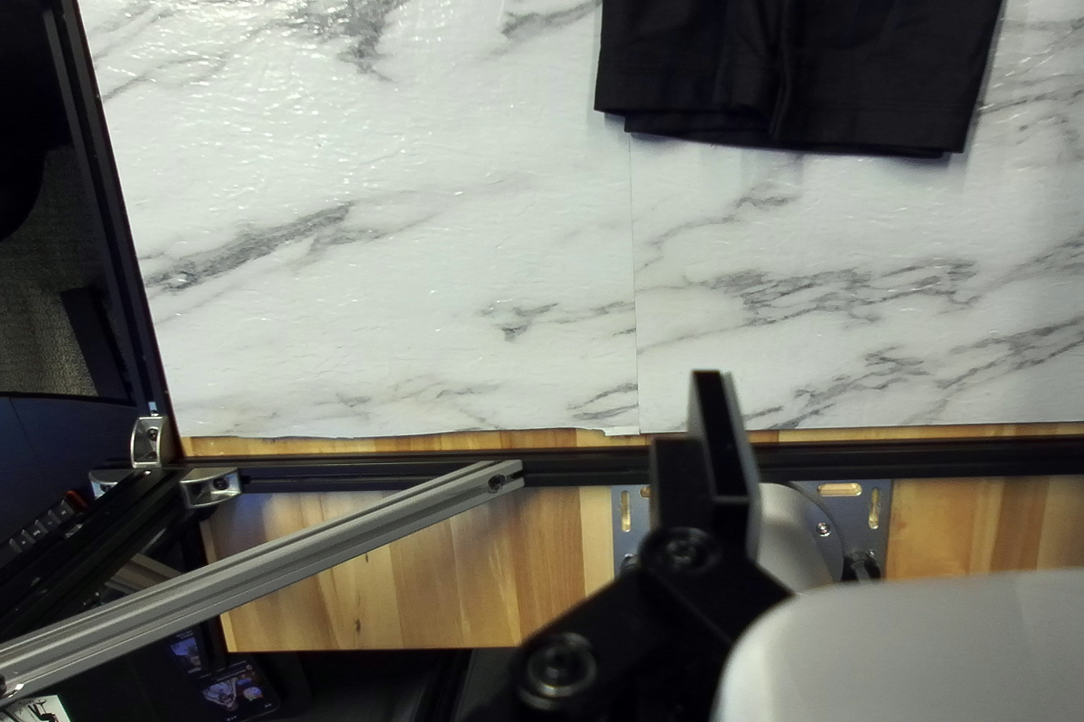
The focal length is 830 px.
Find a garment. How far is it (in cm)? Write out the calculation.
Pixel: (816, 56)
Opposite edges: (600, 58), (987, 58)
Size in pixels = 987 - 600 = 387 px
True size ~ 20.8 cm
Distance = focal length * true size / size in pixels = 830 * 20.8 / 387 = 44.6 cm
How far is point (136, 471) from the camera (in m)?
0.538
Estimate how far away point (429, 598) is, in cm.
59.5
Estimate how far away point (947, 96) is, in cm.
45.1
